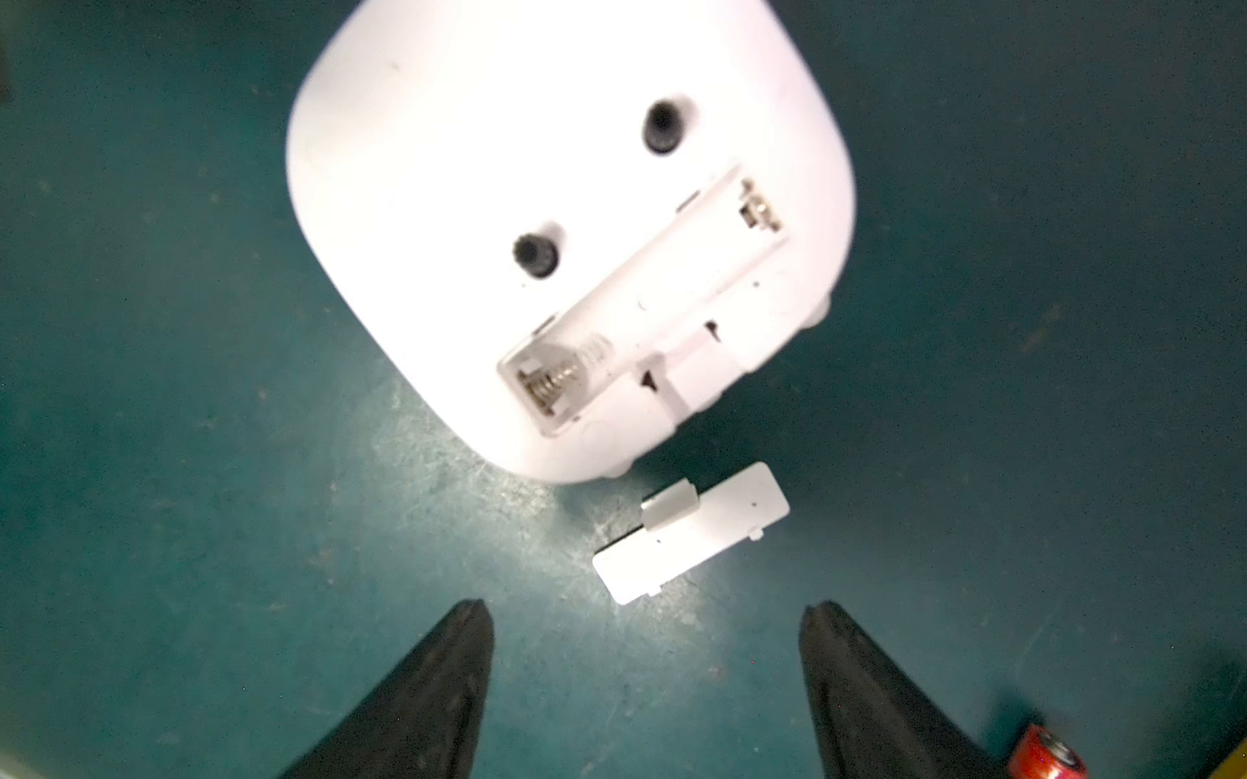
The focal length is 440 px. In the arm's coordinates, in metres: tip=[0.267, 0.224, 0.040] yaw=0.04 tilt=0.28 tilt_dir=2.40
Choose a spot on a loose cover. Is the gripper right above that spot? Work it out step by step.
Loose cover: pixel (692, 533)
Spot straight below the gripper: (657, 536)
Error right in the picture ≈ 0.010 m
Error up in the picture ≈ 0.002 m
Picture right, in the arm's axes = (cos(yaw), sin(yaw)) = (cos(0.04), sin(0.04)) = (0.999, 0.040)
Picture up, in the arm's axes = (-sin(yaw), cos(yaw)) = (-0.040, 0.999)
Move = error right × picture right + error up × picture up = 0.010 × (0.999, 0.040) + 0.002 × (-0.040, 0.999) = (0.010, 0.002) m
Goal = tip + move = (0.267, 0.224) + (0.010, 0.002) = (0.277, 0.226) m
Length of the move = √(0.010² + 0.002²) = 0.010 m
Lined up (within 0.02 m)? 0.010 < 0.02, so yes
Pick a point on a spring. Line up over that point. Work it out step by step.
Spring: pixel (557, 385)
Spot straight below the gripper: (657, 536)
Error right in the picture ≈ -0.026 m
Error up in the picture ≈ 0.043 m
Picture right, in the arm's axes = (cos(yaw), sin(yaw)) = (cos(0.04), sin(0.04)) = (0.999, 0.040)
Picture up, in the arm's axes = (-sin(yaw), cos(yaw)) = (-0.040, 0.999)
Move = error right × picture right + error up × picture up = -0.026 × (0.999, 0.040) + 0.043 × (-0.040, 0.999) = (-0.028, 0.042) m
Goal = tip + move = (0.267, 0.224) + (-0.028, 0.042) = (0.239, 0.266) m
Length of the move = √((-0.028)² + 0.042²) = 0.050 m
Lined up before the move (within 0.02 m)? 0.050 ≥ 0.02, so no
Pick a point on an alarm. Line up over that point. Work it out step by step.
Alarm: pixel (553, 235)
Spot straight below the gripper: (657, 536)
Error right in the picture ≈ -0.023 m
Error up in the picture ≈ 0.078 m
Picture right, in the arm's axes = (cos(yaw), sin(yaw)) = (cos(0.04), sin(0.04)) = (0.999, 0.040)
Picture up, in the arm's axes = (-sin(yaw), cos(yaw)) = (-0.040, 0.999)
Move = error right × picture right + error up × picture up = -0.023 × (0.999, 0.040) + 0.078 × (-0.040, 0.999) = (-0.026, 0.077) m
Goal = tip + move = (0.267, 0.224) + (-0.026, 0.077) = (0.241, 0.301) m
Length of the move = √((-0.026)² + 0.077²) = 0.081 m
Lined up before the move (within 0.02 m)? 0.081 ≥ 0.02, so no
